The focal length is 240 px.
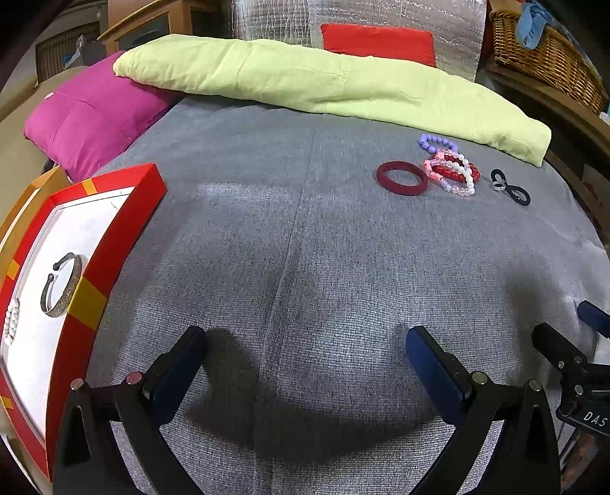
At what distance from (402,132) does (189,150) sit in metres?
0.282

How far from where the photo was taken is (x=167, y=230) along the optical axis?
155mm

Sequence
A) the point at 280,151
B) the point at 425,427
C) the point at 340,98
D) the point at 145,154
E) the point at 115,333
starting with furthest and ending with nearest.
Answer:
the point at 340,98, the point at 145,154, the point at 280,151, the point at 115,333, the point at 425,427

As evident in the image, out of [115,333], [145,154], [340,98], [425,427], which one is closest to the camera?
[425,427]

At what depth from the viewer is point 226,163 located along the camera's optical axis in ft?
0.693

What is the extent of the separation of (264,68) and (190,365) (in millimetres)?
365

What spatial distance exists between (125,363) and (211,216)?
0.120 meters

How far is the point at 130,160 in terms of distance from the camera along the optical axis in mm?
237

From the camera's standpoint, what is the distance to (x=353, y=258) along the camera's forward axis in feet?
0.455

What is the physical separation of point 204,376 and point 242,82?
36.6cm

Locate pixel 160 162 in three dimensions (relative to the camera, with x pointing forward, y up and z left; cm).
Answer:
(22.5, 11.9, 17.4)

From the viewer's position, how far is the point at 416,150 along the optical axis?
9.11 inches

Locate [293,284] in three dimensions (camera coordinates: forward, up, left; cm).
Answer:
(12.8, -1.3, 0.6)

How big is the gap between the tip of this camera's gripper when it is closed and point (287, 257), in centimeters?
4.0

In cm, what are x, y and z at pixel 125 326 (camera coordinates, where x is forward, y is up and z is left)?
(10.7, -3.9, 10.9)

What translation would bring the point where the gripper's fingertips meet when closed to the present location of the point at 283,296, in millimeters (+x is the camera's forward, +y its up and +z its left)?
(-7, 16, 11)

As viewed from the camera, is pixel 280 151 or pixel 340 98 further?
pixel 340 98

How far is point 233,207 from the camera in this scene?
169mm

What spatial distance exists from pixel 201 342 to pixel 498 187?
31.8 centimetres

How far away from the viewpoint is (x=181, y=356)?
7.8 centimetres

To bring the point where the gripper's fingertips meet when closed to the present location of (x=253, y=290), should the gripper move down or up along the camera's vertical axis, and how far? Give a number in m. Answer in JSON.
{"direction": "up", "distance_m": 0.019}

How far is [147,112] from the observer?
0.290 meters

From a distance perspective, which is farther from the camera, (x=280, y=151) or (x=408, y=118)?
(x=408, y=118)

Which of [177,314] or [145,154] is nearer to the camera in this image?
[177,314]

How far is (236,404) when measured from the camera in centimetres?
8.9

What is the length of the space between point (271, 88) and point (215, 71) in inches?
3.84

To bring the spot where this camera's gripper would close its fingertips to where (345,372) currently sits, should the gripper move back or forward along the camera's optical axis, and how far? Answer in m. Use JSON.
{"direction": "back", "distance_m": 0.032}
